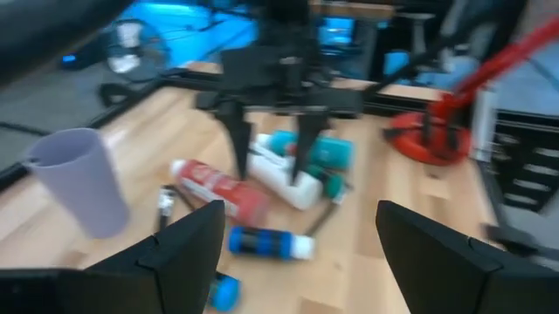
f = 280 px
The camera sees the point at x=203, y=74 at a depth of 781 millimeters.
Relative to the camera, the point at x=381, y=170 sits at a depth of 481 millimeters.
The range from the camera to the point at x=438, y=162 is 478 millimeters.
In the real scene, the point at x=381, y=170 and the point at x=203, y=74 are separated by 549 millimeters, point to point.
In the comparison between the point at x=410, y=29 and the point at x=409, y=63, the closer to the camera is the point at x=409, y=63.
